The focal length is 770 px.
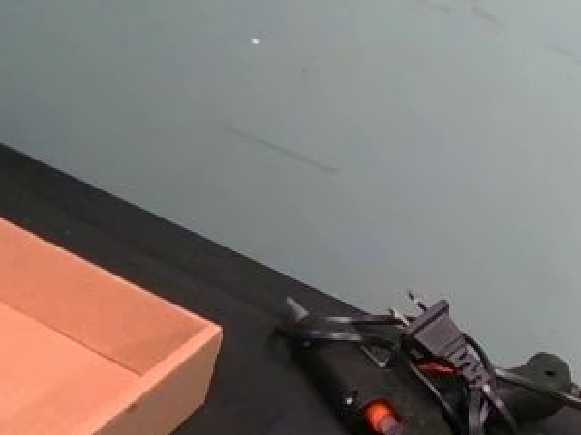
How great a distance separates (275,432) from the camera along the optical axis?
318 millimetres

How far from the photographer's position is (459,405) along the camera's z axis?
1.050ft

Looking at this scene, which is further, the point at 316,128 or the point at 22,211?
the point at 316,128

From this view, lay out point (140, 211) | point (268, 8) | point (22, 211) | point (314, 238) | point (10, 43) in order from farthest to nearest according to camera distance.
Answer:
point (10, 43)
point (314, 238)
point (268, 8)
point (140, 211)
point (22, 211)

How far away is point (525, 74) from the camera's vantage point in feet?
2.10

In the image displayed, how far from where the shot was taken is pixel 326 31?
0.70 m

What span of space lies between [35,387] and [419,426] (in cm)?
15.3

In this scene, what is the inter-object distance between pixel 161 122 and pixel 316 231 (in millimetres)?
192

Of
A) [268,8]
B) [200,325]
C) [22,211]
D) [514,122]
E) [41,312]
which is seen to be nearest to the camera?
[200,325]

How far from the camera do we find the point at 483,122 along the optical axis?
0.67m

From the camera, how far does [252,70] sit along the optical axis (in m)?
0.74

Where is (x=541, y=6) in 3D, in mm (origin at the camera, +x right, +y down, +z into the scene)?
(205, -172, 621)

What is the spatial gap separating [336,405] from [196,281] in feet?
0.37

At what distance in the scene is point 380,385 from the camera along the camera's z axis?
0.33 m

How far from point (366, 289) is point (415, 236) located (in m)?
0.08

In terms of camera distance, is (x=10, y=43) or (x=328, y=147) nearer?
(x=328, y=147)

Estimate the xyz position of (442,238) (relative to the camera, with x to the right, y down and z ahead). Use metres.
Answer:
(0.145, 0.020, 0.716)

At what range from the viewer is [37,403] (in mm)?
297

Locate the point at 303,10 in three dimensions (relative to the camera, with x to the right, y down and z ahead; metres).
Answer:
(0.013, -0.184, 0.706)

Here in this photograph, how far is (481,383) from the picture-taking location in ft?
1.03

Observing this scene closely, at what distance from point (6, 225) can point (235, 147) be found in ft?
1.47

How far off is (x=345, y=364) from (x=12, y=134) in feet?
2.15

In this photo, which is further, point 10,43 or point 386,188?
point 10,43
